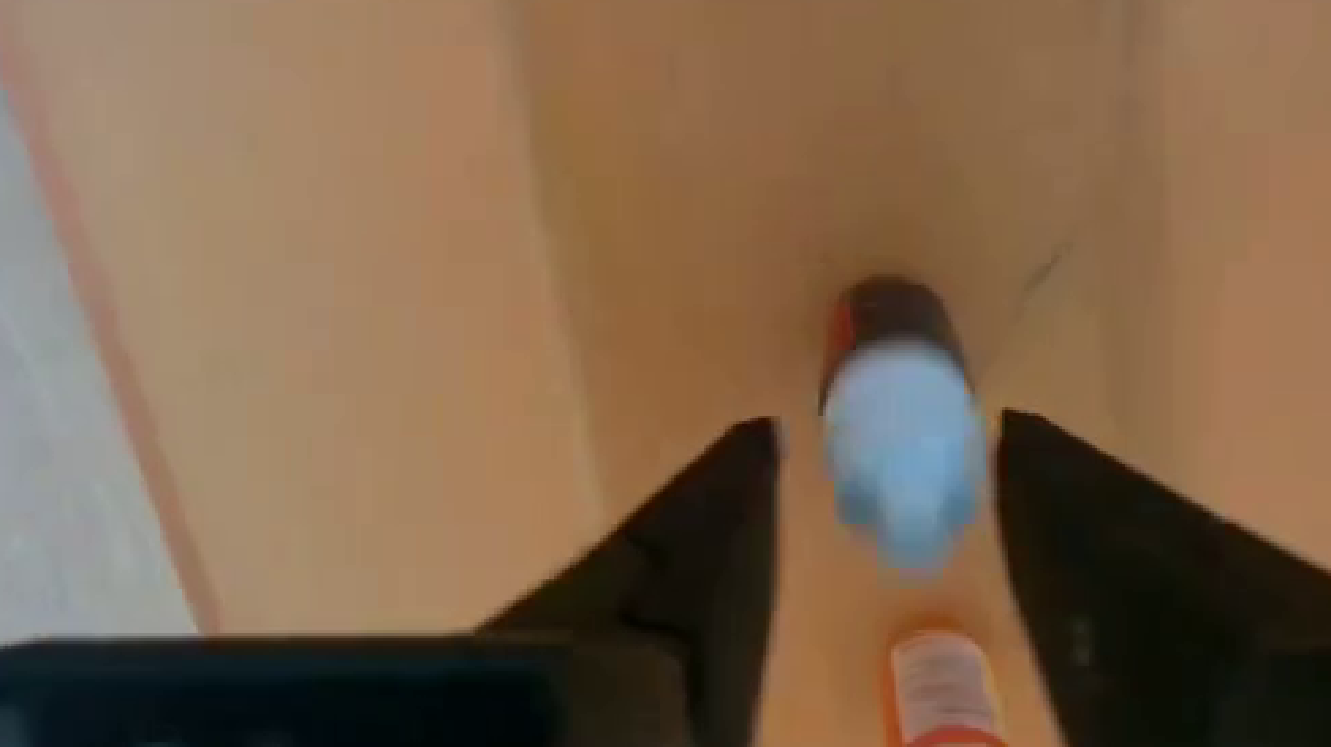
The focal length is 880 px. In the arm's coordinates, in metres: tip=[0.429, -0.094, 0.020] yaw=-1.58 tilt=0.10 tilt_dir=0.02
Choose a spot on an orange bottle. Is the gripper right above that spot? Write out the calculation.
Orange bottle: at (943, 707)
Spot straight below the gripper: (879, 437)
Gap right in the picture ≈ 0.010 m
Gap up in the picture ≈ -0.044 m
Picture right, in the arm's axes = (cos(yaw), sin(yaw)) = (cos(-1.58), sin(-1.58)) = (-0.009, -1.000)
Picture up, in the arm's axes = (-sin(yaw), cos(yaw)) = (1.000, -0.009)
Move = gap right · picture right + gap up · picture up = 0.010 · (-0.009, -1.000) + (-0.044) · (1.000, -0.009) = (-0.044, -0.010) m
New position = tip + move = (0.429, -0.094) + (-0.044, -0.010) = (0.385, -0.104) m
Distance to move = √((-0.044)² + (-0.010)²) = 0.045 m
Lined up (within 0.02 m)? 0.045 ≥ 0.02, so no
